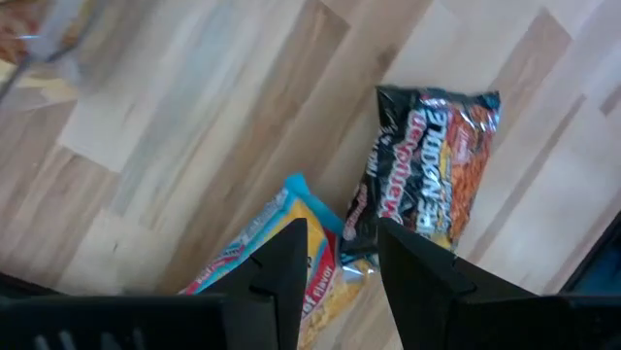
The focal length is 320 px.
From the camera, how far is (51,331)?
0.118 ft

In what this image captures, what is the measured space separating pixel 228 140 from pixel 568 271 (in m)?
0.395

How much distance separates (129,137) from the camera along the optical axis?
0.217 m

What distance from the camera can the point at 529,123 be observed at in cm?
29.7

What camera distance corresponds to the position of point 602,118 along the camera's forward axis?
1.033ft

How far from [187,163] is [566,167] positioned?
364mm

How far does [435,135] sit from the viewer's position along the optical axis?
228 millimetres

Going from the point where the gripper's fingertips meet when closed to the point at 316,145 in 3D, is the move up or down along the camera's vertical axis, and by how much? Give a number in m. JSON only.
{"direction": "up", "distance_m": 0.046}

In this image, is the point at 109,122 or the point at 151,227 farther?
the point at 151,227

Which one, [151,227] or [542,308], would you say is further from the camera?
[151,227]

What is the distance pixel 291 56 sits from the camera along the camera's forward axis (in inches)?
9.12

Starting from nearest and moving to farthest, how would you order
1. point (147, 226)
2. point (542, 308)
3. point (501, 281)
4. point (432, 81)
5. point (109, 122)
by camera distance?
point (542, 308) < point (501, 281) < point (109, 122) < point (147, 226) < point (432, 81)

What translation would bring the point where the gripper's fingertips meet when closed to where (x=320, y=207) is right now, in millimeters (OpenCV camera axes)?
(-5, 2, 123)

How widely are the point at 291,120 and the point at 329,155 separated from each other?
0.042 meters

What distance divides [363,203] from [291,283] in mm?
163

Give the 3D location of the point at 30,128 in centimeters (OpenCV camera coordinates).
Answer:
(-18.3, -3.2, 20.1)

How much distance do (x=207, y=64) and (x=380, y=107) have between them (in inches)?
4.95

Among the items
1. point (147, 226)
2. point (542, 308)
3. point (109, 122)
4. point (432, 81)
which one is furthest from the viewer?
point (432, 81)

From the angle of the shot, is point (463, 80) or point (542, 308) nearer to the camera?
point (542, 308)

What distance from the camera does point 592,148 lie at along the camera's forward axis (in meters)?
0.321

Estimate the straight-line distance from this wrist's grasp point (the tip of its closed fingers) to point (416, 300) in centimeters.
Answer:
3.9

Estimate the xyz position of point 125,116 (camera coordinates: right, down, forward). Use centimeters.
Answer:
(-12.9, -4.3, 21.3)

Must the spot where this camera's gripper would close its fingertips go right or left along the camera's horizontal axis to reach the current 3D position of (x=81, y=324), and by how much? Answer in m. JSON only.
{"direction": "left", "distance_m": 0.037}

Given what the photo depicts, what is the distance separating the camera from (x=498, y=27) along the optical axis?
0.872 ft

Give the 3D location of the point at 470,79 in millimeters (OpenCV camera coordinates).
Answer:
(136, -86, 271)

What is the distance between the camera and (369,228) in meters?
0.226

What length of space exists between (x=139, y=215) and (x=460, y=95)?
0.266 meters
